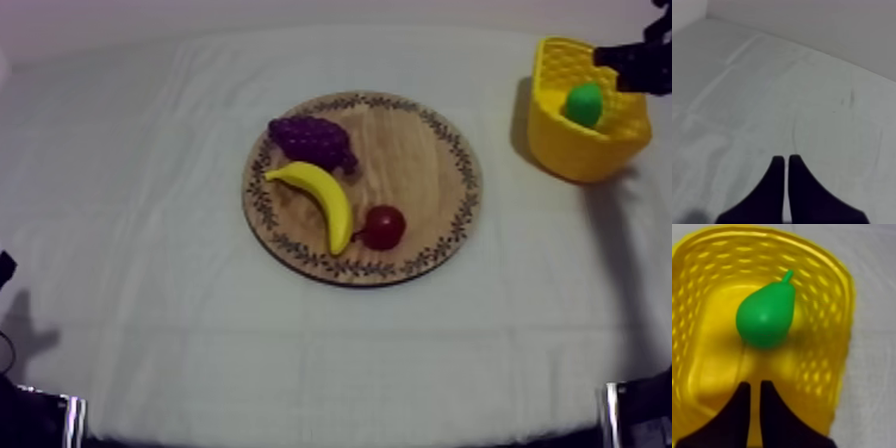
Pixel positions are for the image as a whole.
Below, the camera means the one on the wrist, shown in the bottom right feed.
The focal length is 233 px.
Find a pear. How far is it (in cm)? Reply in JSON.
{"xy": [766, 316], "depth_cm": 23.8}
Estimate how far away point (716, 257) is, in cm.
24.7
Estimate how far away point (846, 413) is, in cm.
27.8
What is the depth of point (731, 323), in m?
0.294
